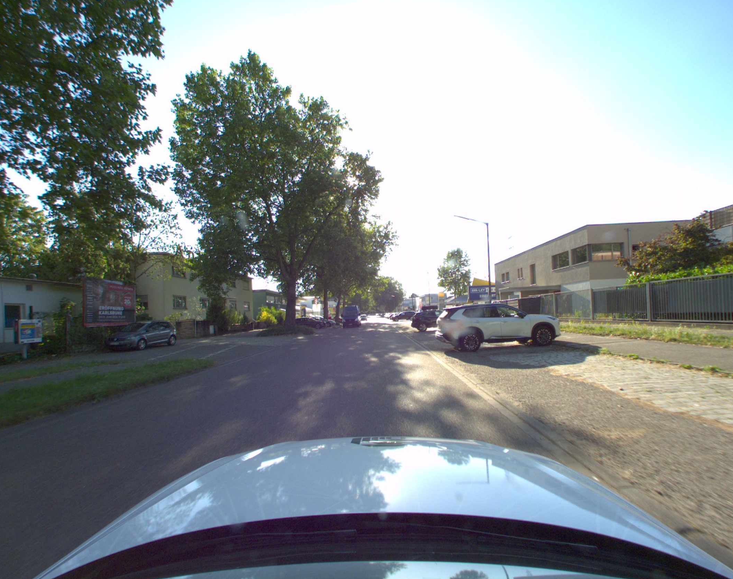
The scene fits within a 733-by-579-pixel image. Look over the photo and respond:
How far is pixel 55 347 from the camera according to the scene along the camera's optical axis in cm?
1640

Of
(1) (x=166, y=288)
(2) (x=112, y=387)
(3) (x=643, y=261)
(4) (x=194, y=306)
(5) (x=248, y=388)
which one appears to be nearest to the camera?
(5) (x=248, y=388)

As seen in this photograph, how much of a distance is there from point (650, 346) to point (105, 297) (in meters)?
24.6

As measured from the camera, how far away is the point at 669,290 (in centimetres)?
1447

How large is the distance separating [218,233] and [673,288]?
1028 inches

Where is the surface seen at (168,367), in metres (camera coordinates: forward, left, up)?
(9.01, 5.30, -2.09)

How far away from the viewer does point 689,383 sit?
5.29 metres

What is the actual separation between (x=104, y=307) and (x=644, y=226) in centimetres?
3892

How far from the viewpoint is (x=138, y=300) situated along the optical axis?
2223 cm

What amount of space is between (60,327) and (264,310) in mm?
35971

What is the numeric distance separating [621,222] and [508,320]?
23.3m

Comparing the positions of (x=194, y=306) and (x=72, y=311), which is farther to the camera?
(x=194, y=306)

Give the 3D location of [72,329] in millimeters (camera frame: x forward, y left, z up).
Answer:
(17137, 14784, -2020)

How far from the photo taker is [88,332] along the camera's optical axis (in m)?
17.9

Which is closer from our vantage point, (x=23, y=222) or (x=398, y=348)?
(x=398, y=348)

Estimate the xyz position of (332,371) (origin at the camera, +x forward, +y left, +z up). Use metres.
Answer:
(8.13, 0.84, -1.99)

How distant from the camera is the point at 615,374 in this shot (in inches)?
247

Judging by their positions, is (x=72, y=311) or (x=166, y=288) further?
(x=166, y=288)

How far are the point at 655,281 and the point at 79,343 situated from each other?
92.9 feet

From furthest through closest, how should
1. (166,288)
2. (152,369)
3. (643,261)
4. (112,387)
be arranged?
(166,288) > (643,261) > (152,369) > (112,387)

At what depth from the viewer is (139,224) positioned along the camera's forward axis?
9.39 m

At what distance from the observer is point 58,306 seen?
17461 millimetres

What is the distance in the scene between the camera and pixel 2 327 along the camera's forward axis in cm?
1554
